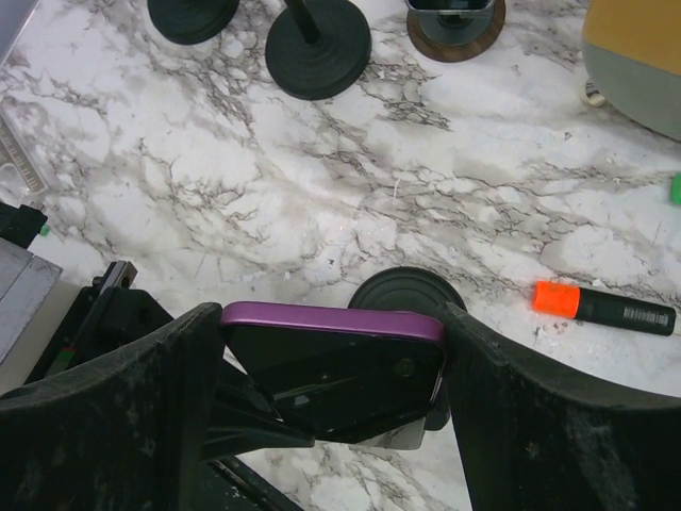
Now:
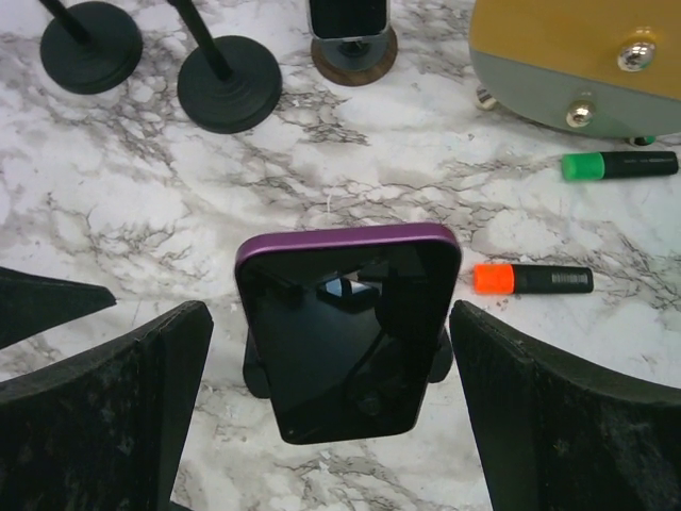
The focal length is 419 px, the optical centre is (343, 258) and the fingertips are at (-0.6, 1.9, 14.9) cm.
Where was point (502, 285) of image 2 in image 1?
[564, 308]
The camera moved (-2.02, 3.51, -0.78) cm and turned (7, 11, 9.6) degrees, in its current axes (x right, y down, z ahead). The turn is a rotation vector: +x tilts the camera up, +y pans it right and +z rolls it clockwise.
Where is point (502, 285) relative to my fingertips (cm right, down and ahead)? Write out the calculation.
In image 1: (564, 308)
Lens distortion: small
Corrected for the turn = (564, 308) rotated by (-7, -11, -9.6) degrees = (481, 326)
Parallax in y = 326 - 285 = 41 px
Pixels from centre = 326 - 258 = 68 px
Depth = (focal length · move down - pixels from centre · move ahead) / parallax = (419 · 3.51 - 68 · (-0.78)) / 41 = (1470.69 - (-53.04)) / 41 = 1523.73 / 41 = 37.2 cm
Right of the camera = (x - centre x) · depth / focal length = (502 - 343) · 37.2 / 419 = 14.1 cm
Down from the camera = (y - centre y) · depth / focal length = (285 - 258) · 37.2 / 419 = 2.4 cm
Offset = (right, down, depth) - fingertips = (14.1, 2.4, 37.2) - (-0.6, 1.9, 14.9) = (14.7, 0.5, 22.3) cm
Is that point where the fingertips would close? no
